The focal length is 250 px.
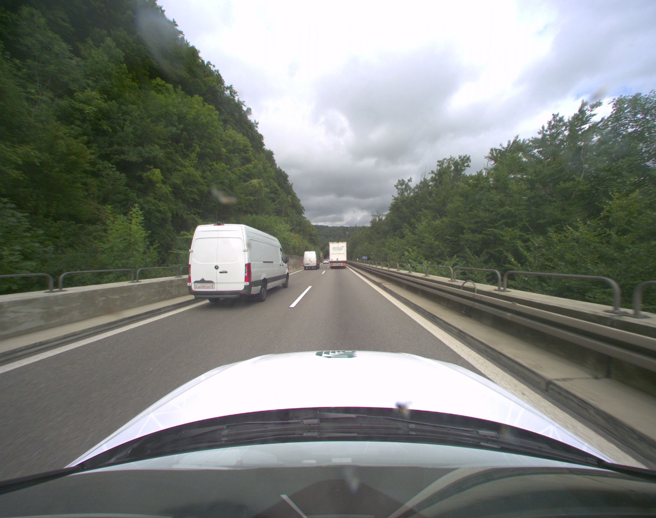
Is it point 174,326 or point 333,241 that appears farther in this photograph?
point 333,241

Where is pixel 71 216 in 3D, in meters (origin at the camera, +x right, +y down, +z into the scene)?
(-14.90, -2.34, 14.00)

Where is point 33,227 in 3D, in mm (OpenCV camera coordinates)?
(-10624, -1043, 8715)

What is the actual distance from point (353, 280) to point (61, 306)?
13.4 meters

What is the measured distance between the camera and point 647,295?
25.7 feet

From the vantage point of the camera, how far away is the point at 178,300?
6.18m

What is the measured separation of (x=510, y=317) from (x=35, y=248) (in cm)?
1480

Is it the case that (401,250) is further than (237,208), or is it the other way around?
(237,208)

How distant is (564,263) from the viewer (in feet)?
32.7

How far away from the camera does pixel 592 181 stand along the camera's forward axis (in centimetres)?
1492

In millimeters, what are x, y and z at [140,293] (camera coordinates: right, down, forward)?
(-5712, 1042, 7284)

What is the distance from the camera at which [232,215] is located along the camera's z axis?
39227 millimetres

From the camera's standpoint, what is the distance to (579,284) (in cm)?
832

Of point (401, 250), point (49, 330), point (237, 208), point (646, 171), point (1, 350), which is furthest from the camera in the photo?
point (237, 208)

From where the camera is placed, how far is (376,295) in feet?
32.7

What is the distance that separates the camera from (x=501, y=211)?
17.6 m

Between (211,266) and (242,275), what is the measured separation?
92cm

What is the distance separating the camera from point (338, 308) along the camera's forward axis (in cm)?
744

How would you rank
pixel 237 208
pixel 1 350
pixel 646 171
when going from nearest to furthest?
1. pixel 1 350
2. pixel 646 171
3. pixel 237 208

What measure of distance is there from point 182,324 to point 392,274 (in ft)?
32.4

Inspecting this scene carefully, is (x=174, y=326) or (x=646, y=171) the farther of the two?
(x=646, y=171)

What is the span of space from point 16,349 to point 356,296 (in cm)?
845

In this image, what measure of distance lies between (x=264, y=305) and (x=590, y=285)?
1063cm
